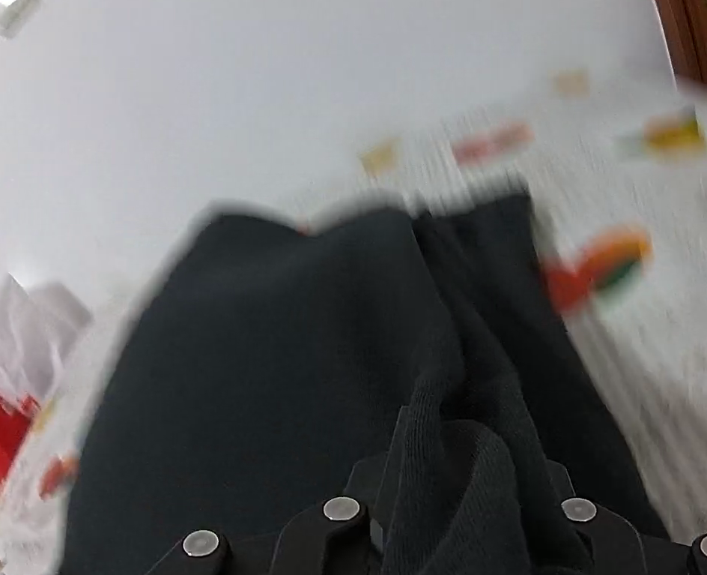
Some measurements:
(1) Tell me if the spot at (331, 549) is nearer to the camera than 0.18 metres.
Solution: Yes.
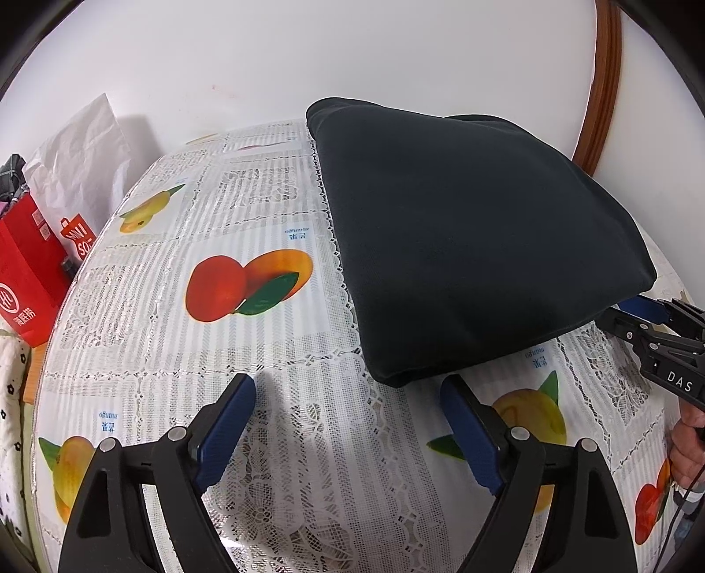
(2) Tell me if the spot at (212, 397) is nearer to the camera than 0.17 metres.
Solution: Yes.
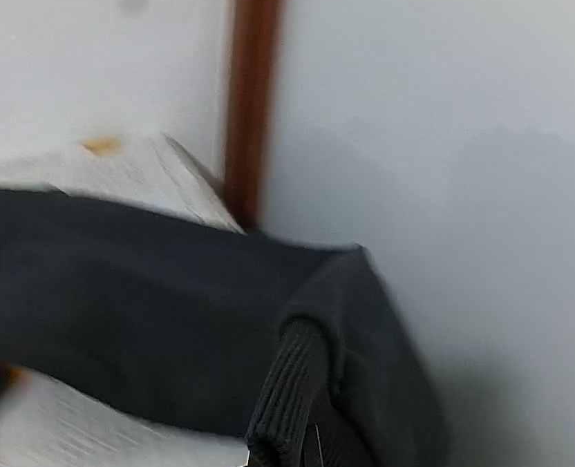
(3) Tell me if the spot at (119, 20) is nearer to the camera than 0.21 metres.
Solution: No.
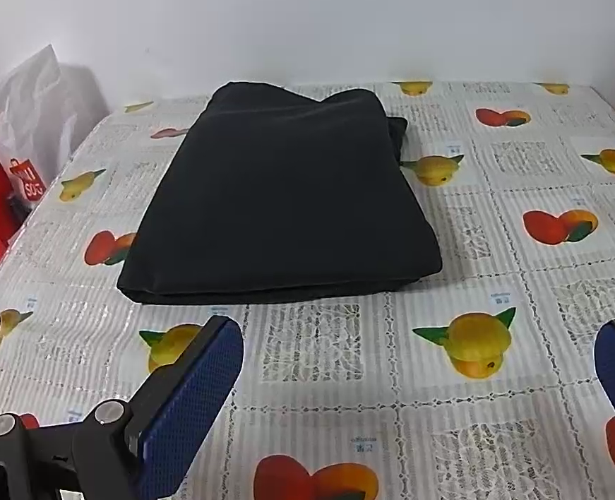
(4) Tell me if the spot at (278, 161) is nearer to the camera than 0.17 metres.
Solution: No.
